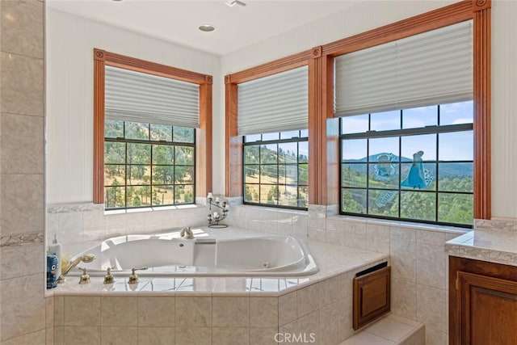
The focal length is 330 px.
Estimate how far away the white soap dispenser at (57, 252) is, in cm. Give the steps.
Edges: (55, 233), (57, 278)
Actual size: about 26.5 cm
Size in the image = sqrt((57 - 55)^2 + (278 - 233)^2) = 45 px
Depth = focal length * actual size / size in the image = 330 * 26.5 / 45 = 194.3 cm
